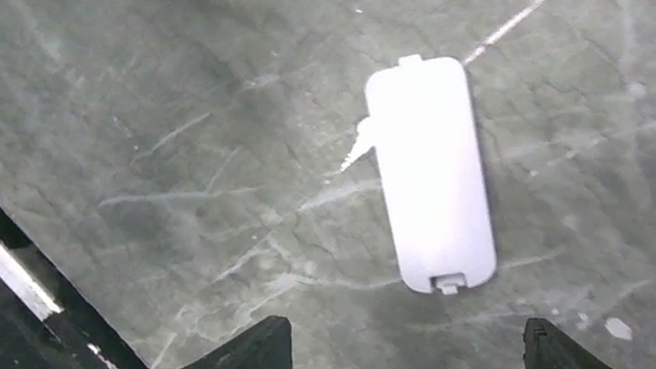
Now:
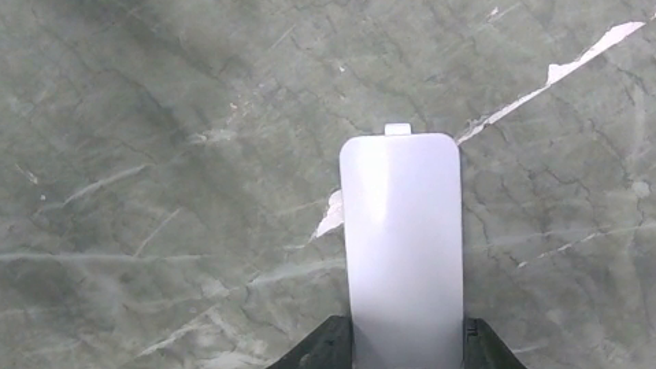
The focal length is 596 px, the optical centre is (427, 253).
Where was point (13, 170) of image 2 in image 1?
[113, 127]
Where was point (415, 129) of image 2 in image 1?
[425, 57]
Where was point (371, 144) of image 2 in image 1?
[390, 75]
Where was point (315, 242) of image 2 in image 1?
[349, 167]
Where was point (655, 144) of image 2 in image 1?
[645, 46]
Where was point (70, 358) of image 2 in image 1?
[162, 286]
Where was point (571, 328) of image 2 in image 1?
[587, 233]
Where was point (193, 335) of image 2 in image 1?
[256, 259]
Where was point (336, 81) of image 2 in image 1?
[355, 22]
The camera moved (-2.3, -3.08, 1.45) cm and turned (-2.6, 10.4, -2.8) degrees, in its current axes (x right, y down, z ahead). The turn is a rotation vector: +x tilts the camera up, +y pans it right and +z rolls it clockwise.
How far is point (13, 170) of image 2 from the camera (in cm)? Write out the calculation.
In image 1: (113, 127)
Lens distortion: small
Corrected for the turn = (113, 127) rotated by (2.6, -10.4, 2.8) degrees = (-38, 60)
Shift in y = 60 - 170 = -110 px
Pixels from centre = 60 - 253 = -193 px
Depth = (focal length · move down - pixels from centre · move ahead) / shift = (596 · (-3.08) - (-193) · 1.45) / (-110) = (-1835.68 - (-279.85)) / (-110) = -1555.83 / (-110) = 14.1 cm
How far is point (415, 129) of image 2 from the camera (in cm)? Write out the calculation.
In image 1: (425, 57)
Lens distortion: small
Corrected for the turn = (425, 57) rotated by (2.6, -10.4, 2.8) degrees = (325, 21)
Shift in y = 21 - 129 = -108 px
Pixels from centre = 21 - 253 = -232 px
Depth = (focal length · move down - pixels from centre · move ahead) / shift = (596 · (-3.08) - (-232) · 1.45) / (-108) = (-1835.68 - (-336.4)) / (-108) = -1499.28 / (-108) = 13.9 cm
